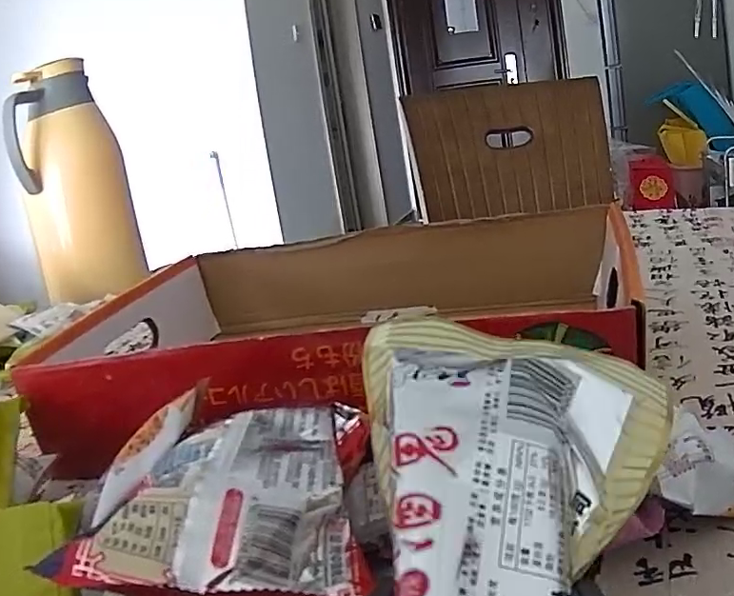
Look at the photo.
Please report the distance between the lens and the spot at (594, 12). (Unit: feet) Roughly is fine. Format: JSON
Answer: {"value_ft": 14}
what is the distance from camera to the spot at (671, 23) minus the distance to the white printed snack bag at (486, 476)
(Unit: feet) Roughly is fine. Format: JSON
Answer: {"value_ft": 9}
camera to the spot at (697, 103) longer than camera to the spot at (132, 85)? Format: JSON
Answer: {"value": false}
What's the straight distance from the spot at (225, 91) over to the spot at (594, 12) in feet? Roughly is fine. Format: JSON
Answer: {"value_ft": 9}
